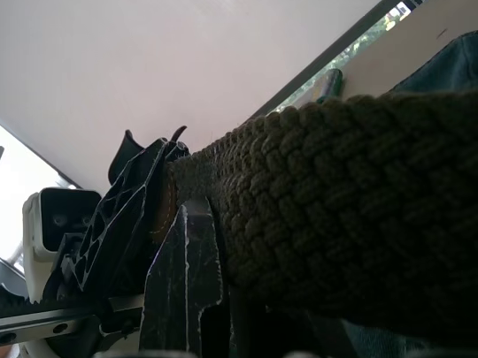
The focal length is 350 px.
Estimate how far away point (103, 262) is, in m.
0.139
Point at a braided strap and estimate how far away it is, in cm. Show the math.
Location: (345, 201)
Edge pixels: (323, 102), (323, 315)
Span in pixels = 315 - 102 = 213 px
Actual span ≈ 3.9 cm
Depth = focal length × actual span / span in pixels = 350 × 3.9 / 213 = 6.4 cm
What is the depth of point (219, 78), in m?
0.993
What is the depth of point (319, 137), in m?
0.064
